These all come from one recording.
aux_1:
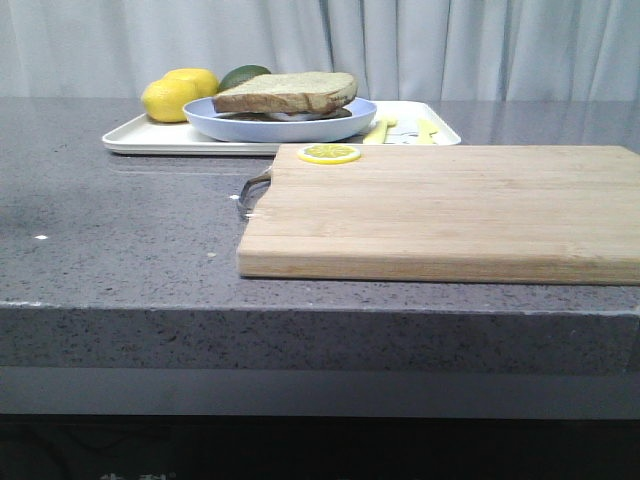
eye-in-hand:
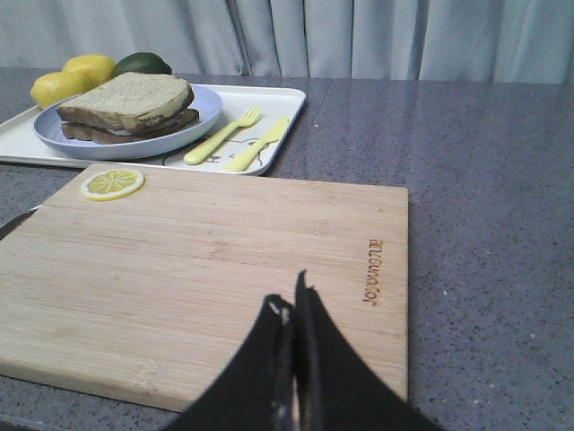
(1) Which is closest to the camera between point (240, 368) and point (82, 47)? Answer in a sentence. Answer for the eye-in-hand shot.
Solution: Measured from the camera, the closer of point (240, 368) and point (82, 47) is point (240, 368).
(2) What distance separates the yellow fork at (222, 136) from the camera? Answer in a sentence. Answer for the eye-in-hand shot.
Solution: The yellow fork at (222, 136) is at a depth of 53.3 cm.
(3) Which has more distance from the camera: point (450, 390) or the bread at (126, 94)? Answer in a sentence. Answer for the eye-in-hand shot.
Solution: Of the bread at (126, 94) and point (450, 390), the more remote from the camera is the bread at (126, 94).
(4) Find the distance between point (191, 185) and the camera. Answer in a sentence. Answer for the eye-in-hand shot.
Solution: The photo places point (191, 185) at a depth of 42.7 cm.
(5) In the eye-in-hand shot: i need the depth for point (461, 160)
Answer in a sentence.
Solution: Relative to the camera, point (461, 160) sits at a depth of 48.3 cm.
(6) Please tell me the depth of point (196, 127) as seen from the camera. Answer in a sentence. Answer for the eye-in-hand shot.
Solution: The z-distance from the camera to point (196, 127) is 49.8 cm.
